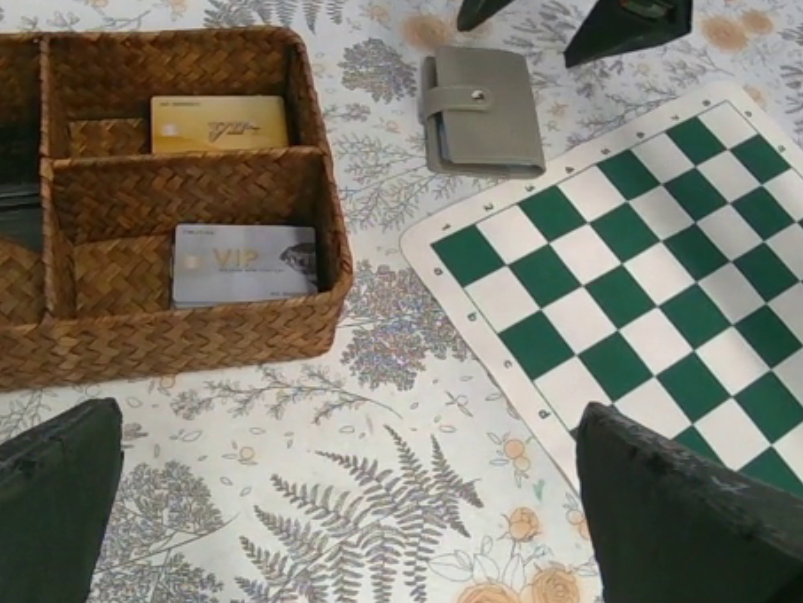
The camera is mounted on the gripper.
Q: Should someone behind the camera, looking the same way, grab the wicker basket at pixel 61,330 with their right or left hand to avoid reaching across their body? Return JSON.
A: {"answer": "left"}
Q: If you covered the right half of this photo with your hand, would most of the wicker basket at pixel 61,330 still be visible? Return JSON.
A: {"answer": "yes"}
